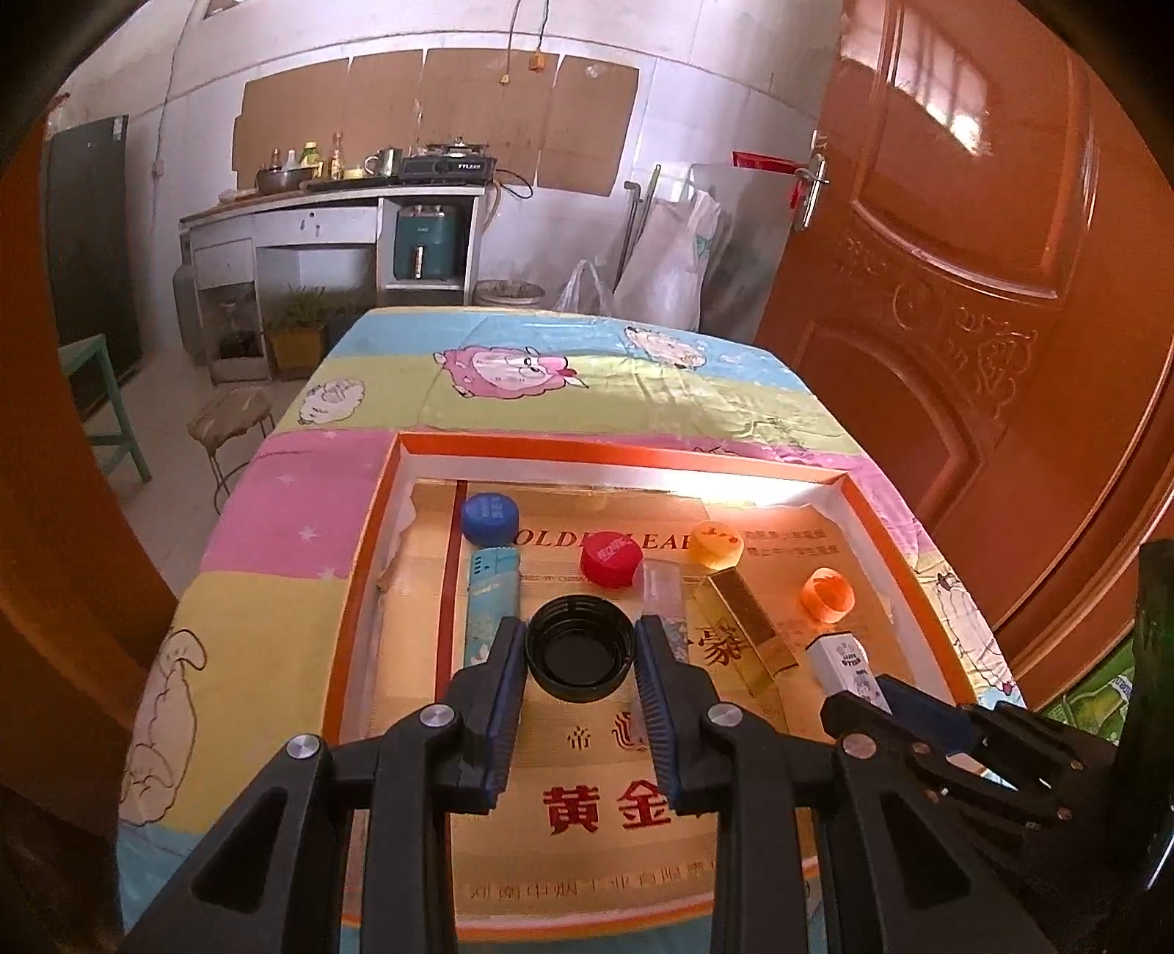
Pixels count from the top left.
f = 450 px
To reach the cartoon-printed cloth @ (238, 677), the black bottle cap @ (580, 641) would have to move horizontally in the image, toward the left.
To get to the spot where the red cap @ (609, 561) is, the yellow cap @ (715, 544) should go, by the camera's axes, 5.8 cm to the left, 0.6 cm down and 2.3 cm back.
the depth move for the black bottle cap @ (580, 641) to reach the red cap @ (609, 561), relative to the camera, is farther
